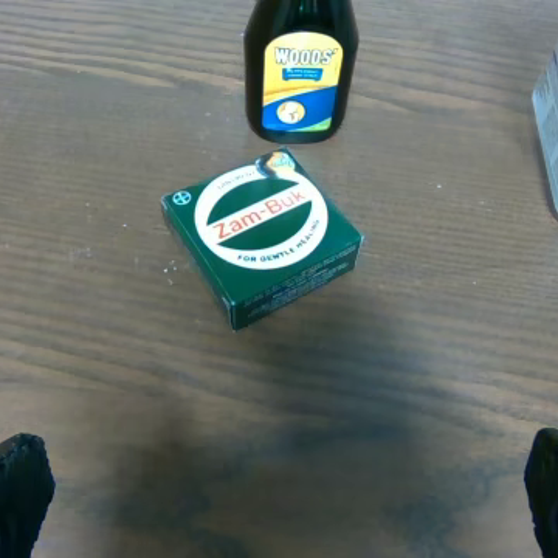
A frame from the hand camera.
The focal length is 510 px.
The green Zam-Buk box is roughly 62mm across.
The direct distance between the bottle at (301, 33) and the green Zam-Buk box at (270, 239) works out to 92mm.
